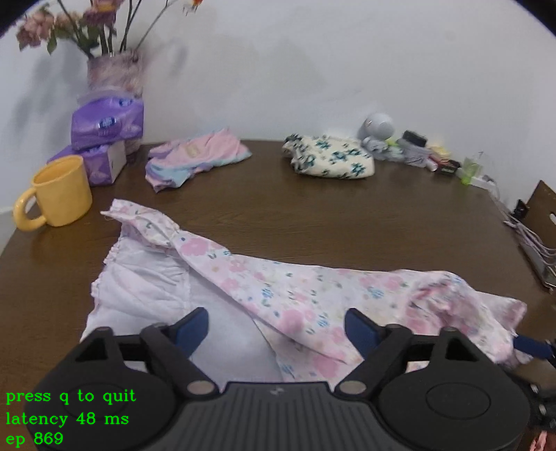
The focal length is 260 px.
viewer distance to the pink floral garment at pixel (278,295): 245 mm
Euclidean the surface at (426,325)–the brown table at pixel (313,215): 228 mm
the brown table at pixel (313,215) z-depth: 391 mm
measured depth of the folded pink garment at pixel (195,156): 457 mm
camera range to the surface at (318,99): 601 mm
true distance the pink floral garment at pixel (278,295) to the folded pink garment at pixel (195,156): 349 mm
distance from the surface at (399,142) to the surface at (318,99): 308 mm
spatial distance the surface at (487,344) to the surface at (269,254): 275 mm
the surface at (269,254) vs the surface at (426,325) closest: the surface at (426,325)
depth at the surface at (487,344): 188 mm
